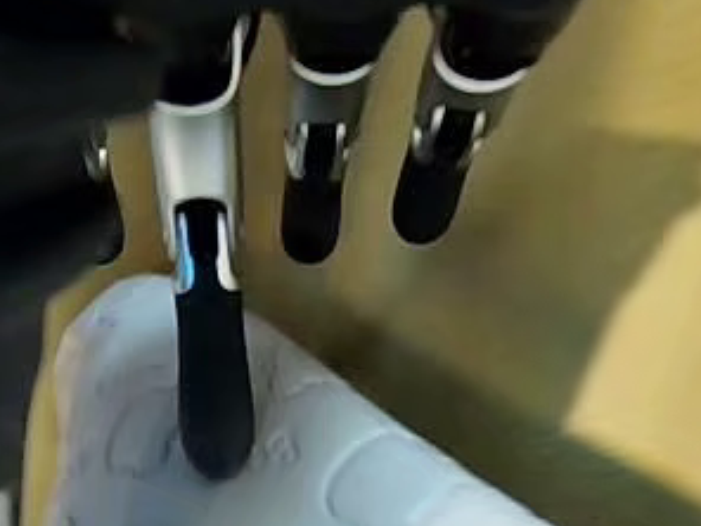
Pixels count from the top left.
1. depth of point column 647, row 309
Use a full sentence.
Point column 647, row 309 is at a depth of 17.7 centimeters.
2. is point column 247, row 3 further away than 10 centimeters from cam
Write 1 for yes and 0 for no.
0
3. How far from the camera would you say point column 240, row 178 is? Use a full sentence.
Point column 240, row 178 is at a depth of 15.4 centimeters.
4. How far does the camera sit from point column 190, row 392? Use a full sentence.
From the lens, point column 190, row 392 is about 12.9 centimeters away.
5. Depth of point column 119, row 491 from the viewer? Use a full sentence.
Seen from the camera, point column 119, row 491 lies at a depth of 12.2 centimeters.
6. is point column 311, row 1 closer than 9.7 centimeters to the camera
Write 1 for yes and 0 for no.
1
